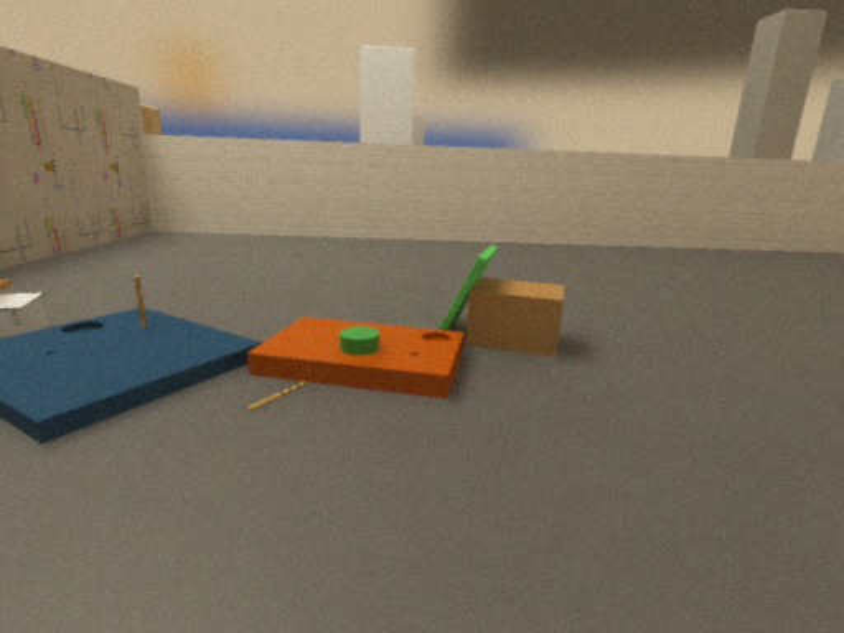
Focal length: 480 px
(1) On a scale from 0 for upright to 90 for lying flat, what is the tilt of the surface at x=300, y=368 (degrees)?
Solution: 1°
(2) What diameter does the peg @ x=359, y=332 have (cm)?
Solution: 3.3 cm
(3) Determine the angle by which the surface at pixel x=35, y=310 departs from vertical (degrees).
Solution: 1°
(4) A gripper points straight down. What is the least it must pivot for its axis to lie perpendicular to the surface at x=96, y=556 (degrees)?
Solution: 0°
